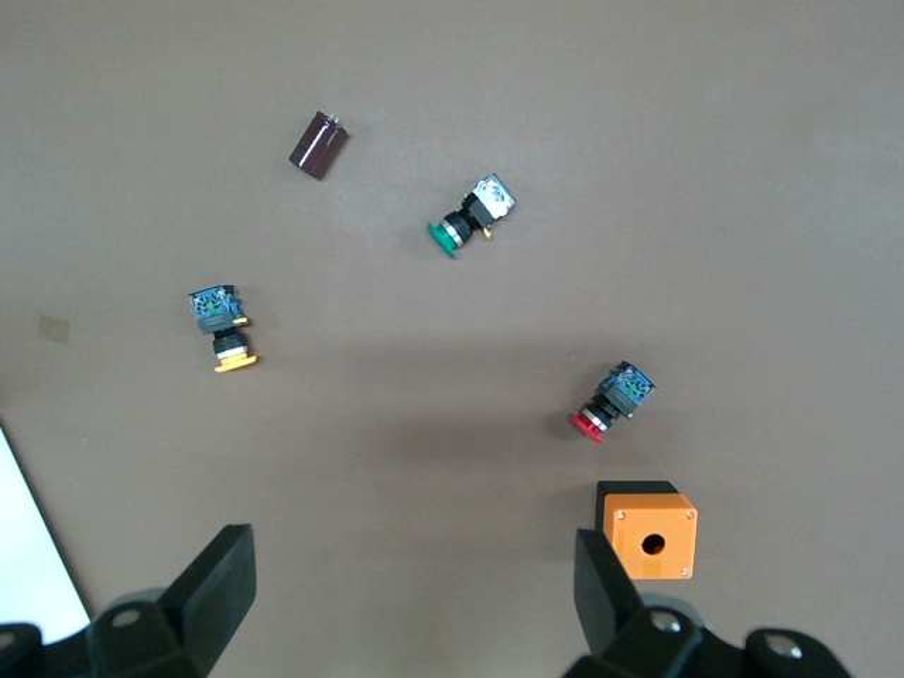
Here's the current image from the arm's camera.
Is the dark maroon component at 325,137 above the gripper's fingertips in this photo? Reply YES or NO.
YES
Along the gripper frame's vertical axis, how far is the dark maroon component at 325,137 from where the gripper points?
201 mm up
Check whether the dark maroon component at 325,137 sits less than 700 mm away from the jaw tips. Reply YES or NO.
YES
